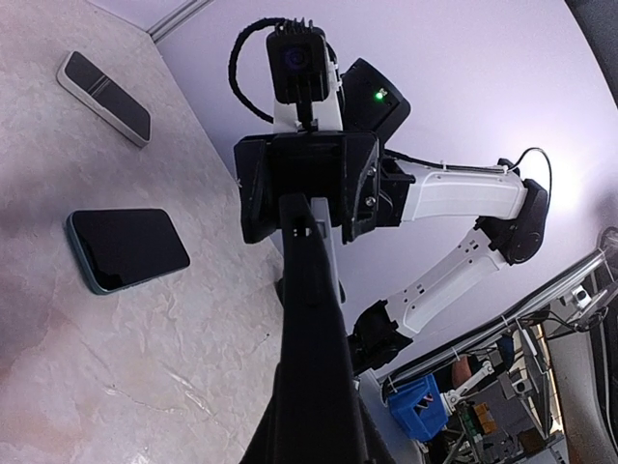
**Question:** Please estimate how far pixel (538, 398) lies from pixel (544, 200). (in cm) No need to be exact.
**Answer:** I'd say 61 centimeters.

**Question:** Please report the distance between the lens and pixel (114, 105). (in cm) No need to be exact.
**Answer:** That's 34 centimeters.

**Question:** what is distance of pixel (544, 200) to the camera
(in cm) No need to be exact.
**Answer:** Around 39 centimeters.

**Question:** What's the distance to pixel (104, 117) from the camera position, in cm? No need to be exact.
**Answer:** The depth is 33 centimeters.

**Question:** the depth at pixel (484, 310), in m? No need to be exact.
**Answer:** Its depth is about 0.74 meters.

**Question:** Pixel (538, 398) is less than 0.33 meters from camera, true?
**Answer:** No

